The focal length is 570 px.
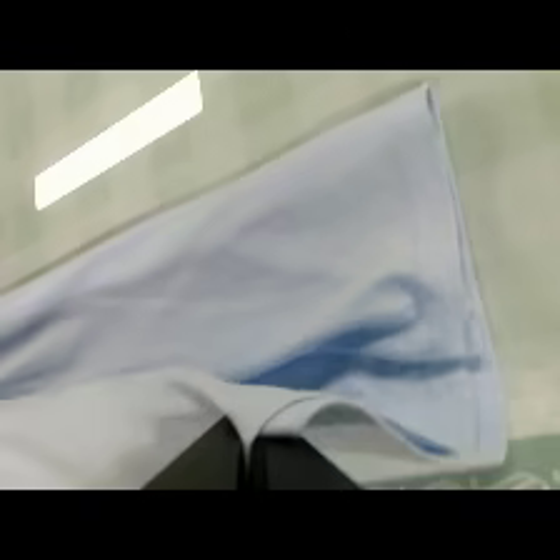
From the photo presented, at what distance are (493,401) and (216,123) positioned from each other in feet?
0.763

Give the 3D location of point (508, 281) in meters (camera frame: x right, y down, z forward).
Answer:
(0.121, -0.014, 0.262)

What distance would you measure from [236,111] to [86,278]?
147 millimetres

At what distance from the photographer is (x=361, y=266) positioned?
0.974 feet

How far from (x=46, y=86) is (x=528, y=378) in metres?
0.419

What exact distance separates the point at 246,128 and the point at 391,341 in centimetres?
16.0

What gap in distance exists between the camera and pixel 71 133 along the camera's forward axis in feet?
1.477

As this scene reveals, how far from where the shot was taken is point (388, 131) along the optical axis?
29.5 centimetres

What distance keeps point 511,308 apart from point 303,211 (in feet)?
0.381

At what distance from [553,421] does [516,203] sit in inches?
3.86

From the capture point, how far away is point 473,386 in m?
0.266

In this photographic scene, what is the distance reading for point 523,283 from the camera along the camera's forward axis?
10.16 inches

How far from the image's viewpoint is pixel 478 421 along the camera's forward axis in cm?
26.3

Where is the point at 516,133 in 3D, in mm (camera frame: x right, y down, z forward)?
(125, -82, 264)

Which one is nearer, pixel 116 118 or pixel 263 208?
pixel 263 208

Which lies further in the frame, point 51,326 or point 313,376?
point 51,326

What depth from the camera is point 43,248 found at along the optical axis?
18.22 inches

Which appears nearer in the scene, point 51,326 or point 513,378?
point 513,378

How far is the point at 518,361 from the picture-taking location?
0.843 feet

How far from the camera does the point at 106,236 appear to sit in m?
0.420

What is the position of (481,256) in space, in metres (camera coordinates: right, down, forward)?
(0.112, -0.026, 0.270)
